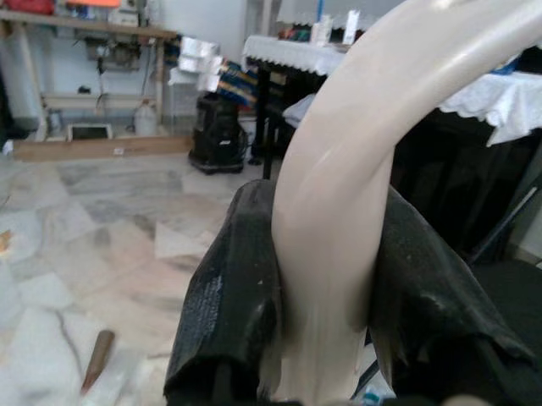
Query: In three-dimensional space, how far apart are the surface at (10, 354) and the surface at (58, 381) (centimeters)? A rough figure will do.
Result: 15 centimeters
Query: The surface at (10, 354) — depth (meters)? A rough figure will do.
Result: 0.82 meters
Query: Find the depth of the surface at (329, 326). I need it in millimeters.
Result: 69 millimeters
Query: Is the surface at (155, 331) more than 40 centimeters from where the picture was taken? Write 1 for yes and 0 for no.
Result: 1
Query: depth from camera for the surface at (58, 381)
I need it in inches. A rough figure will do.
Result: 31 inches
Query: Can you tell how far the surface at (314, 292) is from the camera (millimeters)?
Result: 64 millimeters
